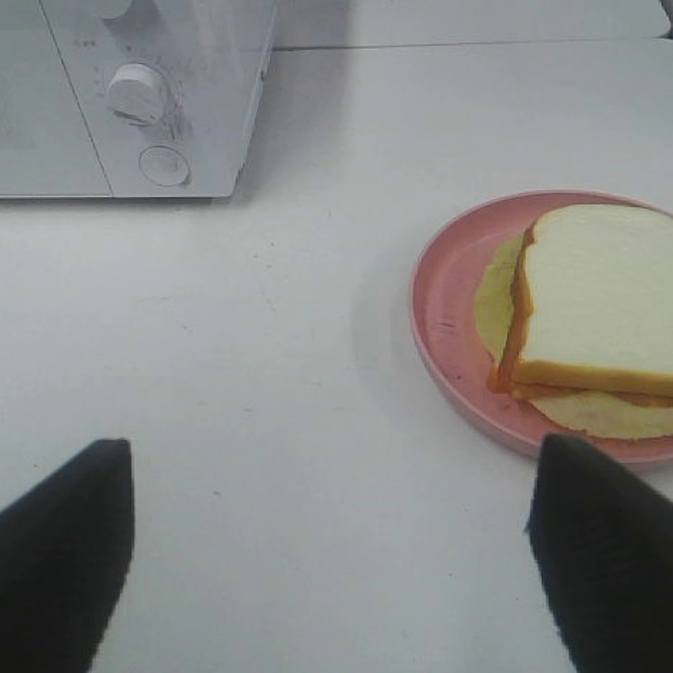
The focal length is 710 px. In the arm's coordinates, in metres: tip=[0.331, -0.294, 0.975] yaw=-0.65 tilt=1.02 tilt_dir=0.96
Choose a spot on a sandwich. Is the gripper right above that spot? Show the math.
Sandwich: pixel (619, 293)
Spot straight below the gripper: below the picture
Gap right in the picture ~ 0.156 m
Gap up in the picture ~ 0.201 m
Picture right, in the arm's axes = (cos(yaw), sin(yaw)) = (cos(-0.65), sin(-0.65)) = (0.796, -0.605)
Picture up, in the arm's axes = (-sin(yaw), cos(yaw)) = (0.605, 0.796)
Move = gap right * picture right + gap up * picture up = 0.156 * (0.796, -0.605) + 0.201 * (0.605, 0.796) = (0.246, 0.066) m
New position = tip + move = (0.331, -0.294) + (0.246, 0.066) = (0.577, -0.228) m
Distance to move = sqrt(0.246**2 + 0.066**2) = 0.255 m
Lined up (within 0.02 m)? 0.255 >= 0.02, so no
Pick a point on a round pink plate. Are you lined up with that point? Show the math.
Round pink plate: pixel (436, 323)
Spot straight below the gripper: below the picture
Gap right in the picture ~ 0.060 m
Gap up in the picture ~ 0.219 m
Picture right, in the arm's axes = (cos(yaw), sin(yaw)) = (cos(-0.65), sin(-0.65)) = (0.796, -0.605)
Picture up, in the arm's axes = (-sin(yaw), cos(yaw)) = (0.605, 0.796)
Move = gap right * picture right + gap up * picture up = 0.060 * (0.796, -0.605) + 0.219 * (0.605, 0.796) = (0.180, 0.138) m
New position = tip + move = (0.331, -0.294) + (0.180, 0.138) = (0.511, -0.156) m
Distance to move = sqrt(0.180**2 + 0.138**2) = 0.227 m
Lined up (within 0.02 m)? 0.227 >= 0.02, so no
